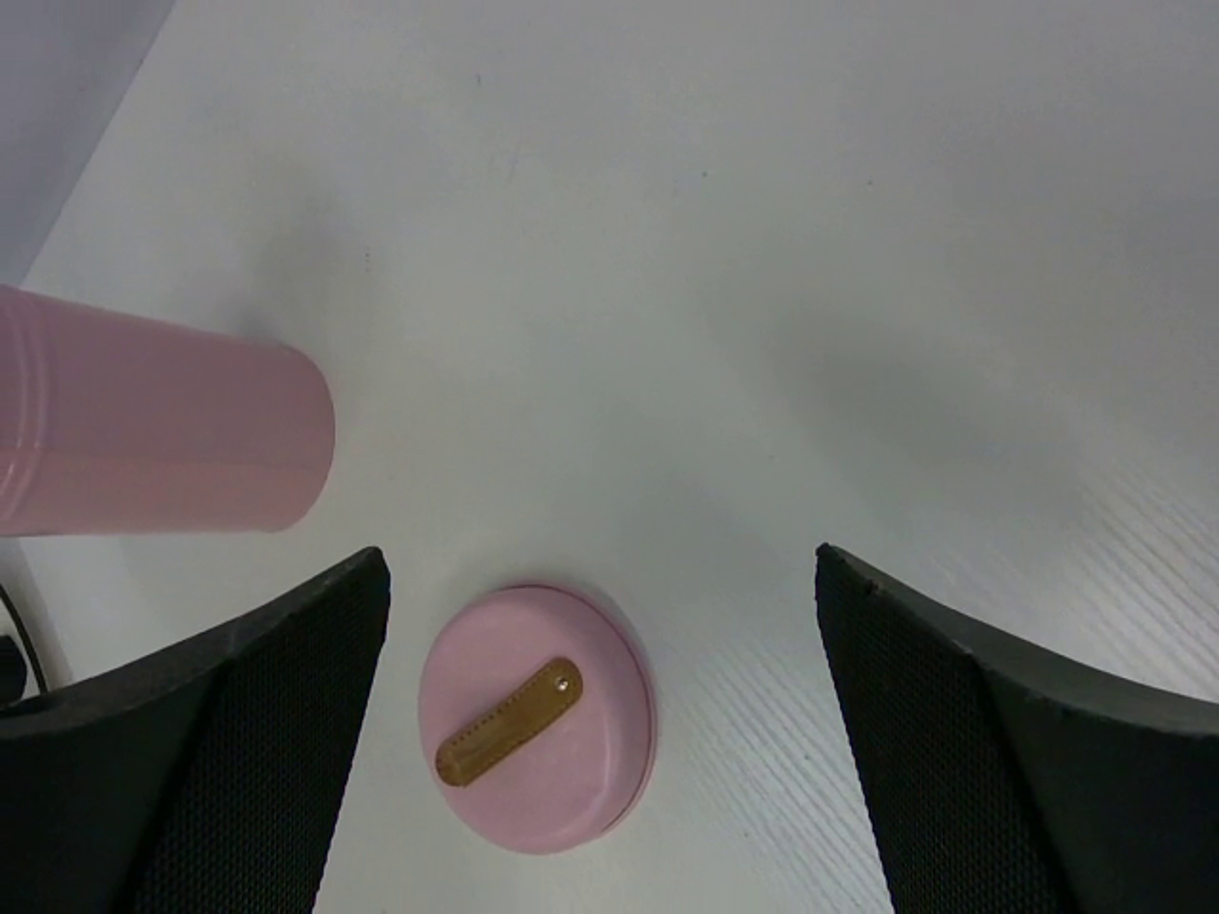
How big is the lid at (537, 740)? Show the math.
True span ≈ 10.3 cm
Edge pixels: (537, 587), (537, 852)
Span in the image = 852 - 587 = 265 px
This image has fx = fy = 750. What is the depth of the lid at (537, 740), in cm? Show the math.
Depth = focal length × true span / span in the image = 750 × 10.3 / 265 = 29.2 cm
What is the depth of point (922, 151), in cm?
25.8
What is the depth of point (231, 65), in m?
0.46
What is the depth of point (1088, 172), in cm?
23.4
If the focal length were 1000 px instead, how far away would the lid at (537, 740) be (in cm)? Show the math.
Depth = focal length × true span / span in the image = 1000 × 10.3 / 265 = 38.9 cm
